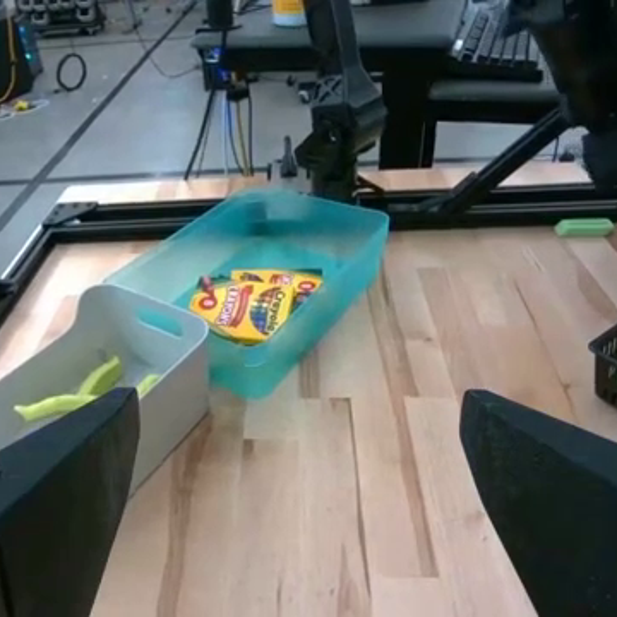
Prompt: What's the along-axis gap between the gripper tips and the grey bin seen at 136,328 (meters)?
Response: Roughly 0.368 meters ahead of the tips.

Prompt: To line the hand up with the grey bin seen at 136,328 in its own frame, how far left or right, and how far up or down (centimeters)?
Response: Move the gripper 11.4 centimeters to the left and 12.7 centimeters down.

